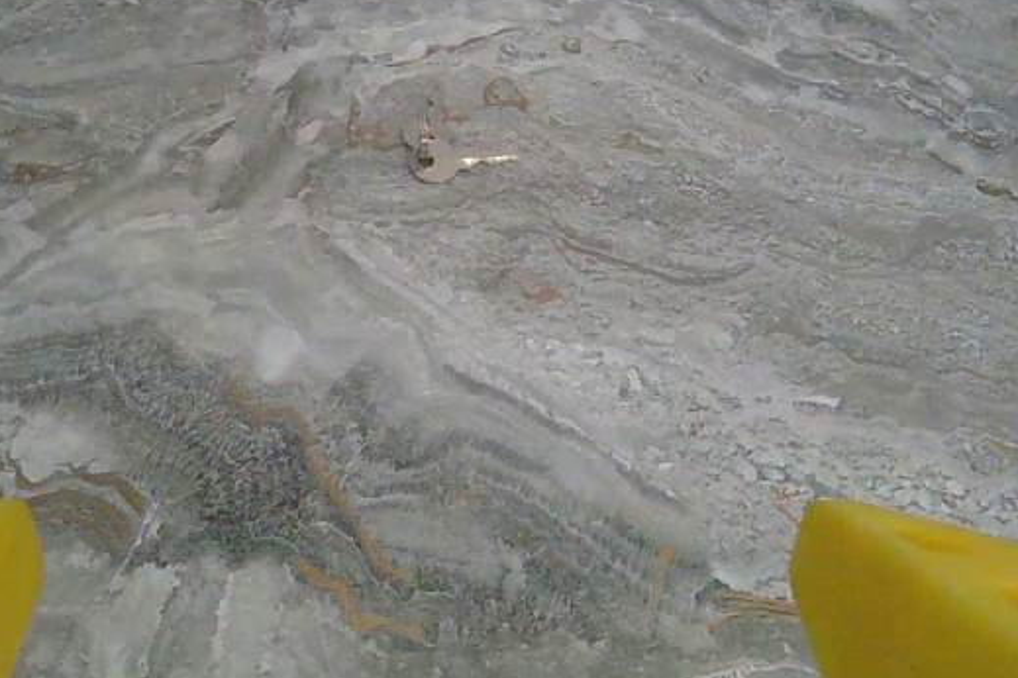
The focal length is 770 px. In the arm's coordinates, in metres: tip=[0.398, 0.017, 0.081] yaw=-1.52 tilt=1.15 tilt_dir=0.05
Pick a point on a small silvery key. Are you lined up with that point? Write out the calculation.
Small silvery key: at (436, 153)
Spot straight below the gripper: (418, 667)
Gap right in the image ≈ 0.007 m
Gap up in the image ≈ 0.134 m
Image right, in the arm's axes = (cos(yaw), sin(yaw)) = (cos(-1.52), sin(-1.52)) = (0.051, -0.999)
Image up, in the arm's axes = (-sin(yaw), cos(yaw)) = (0.999, 0.051)
Move = gap right * image right + gap up * image up = 0.007 * (0.051, -0.999) + 0.134 * (0.999, 0.051) = (0.134, 0.000) m
New position = tip + move = (0.398, 0.017) + (0.134, 0.000) = (0.532, 0.017) m
Length of the move = sqrt(0.134^2 + 0.000^2) = 0.134 m
Lined up (within 0.02 m)? 0.134 >= 0.02, so no
